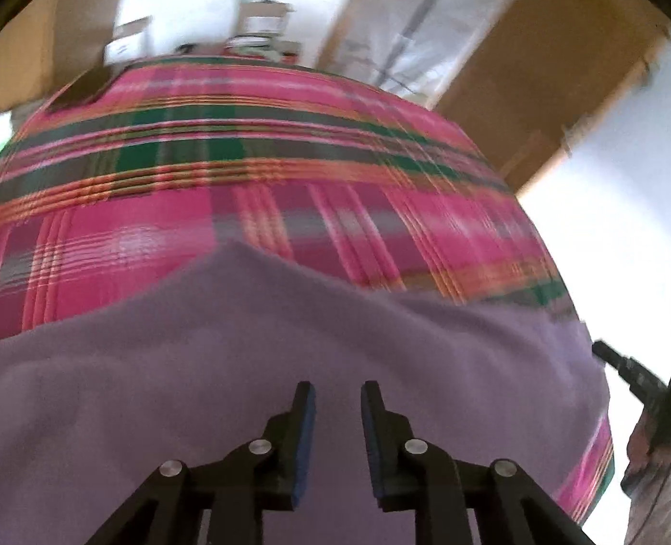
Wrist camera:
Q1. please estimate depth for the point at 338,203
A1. approximately 0.235 metres

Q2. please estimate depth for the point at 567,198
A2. approximately 1.004 metres

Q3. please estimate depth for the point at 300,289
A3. approximately 0.150 metres

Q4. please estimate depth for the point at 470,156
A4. approximately 0.465 metres

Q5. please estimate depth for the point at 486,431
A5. approximately 0.150 metres

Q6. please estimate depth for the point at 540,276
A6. approximately 0.327 metres

